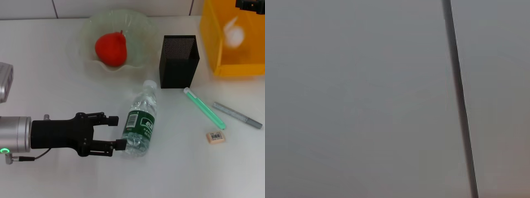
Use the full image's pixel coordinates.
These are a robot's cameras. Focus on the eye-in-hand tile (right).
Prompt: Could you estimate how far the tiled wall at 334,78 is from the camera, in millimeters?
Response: That's 371 mm.

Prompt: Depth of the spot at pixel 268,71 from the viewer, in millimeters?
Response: Close to 393 mm.

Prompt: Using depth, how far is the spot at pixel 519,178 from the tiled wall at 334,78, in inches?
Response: I get 6 in.

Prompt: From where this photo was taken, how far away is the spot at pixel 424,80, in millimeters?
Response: About 343 mm from the camera.

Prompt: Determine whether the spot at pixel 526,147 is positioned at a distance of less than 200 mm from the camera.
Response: No

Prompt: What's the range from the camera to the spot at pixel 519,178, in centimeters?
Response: 36 cm or so.

